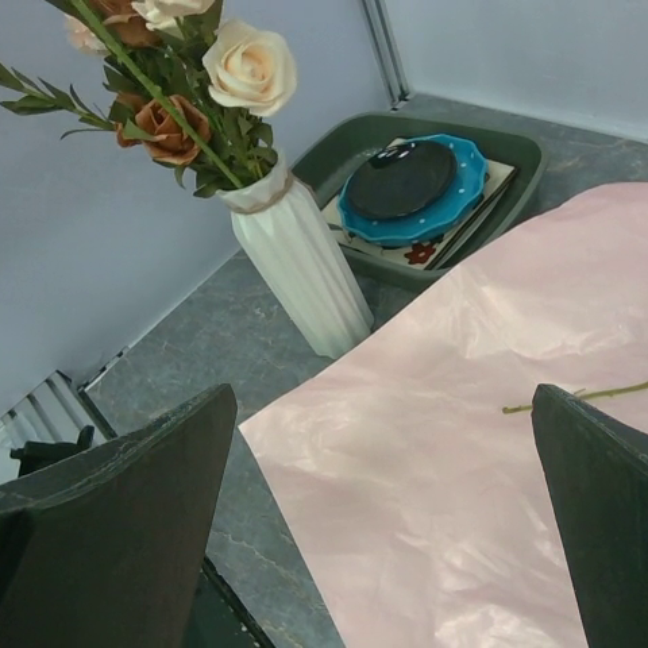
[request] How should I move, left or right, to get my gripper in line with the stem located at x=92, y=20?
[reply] Left
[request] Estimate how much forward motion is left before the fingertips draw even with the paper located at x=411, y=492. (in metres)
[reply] 0.117 metres
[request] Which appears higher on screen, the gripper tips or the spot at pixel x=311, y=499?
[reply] The gripper tips
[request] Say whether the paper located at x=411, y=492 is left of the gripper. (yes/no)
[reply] No
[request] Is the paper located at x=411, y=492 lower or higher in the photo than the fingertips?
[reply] Lower
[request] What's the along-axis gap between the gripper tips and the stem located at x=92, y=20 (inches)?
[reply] 9.5 inches
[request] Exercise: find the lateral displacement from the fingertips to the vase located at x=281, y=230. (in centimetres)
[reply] Left by 9.1 centimetres
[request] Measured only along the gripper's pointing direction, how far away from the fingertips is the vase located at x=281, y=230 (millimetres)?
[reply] 285 millimetres
